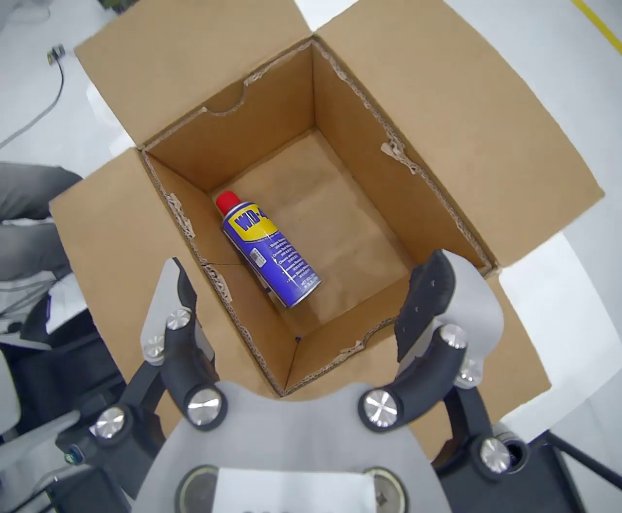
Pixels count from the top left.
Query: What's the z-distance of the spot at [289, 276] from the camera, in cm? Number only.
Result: 30.6
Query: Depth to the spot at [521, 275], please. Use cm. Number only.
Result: 34.2
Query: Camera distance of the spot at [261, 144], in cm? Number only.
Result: 35.5
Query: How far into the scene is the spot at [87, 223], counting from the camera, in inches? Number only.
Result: 9.1
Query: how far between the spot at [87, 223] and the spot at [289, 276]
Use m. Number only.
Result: 0.229
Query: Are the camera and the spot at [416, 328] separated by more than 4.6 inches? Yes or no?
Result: No.
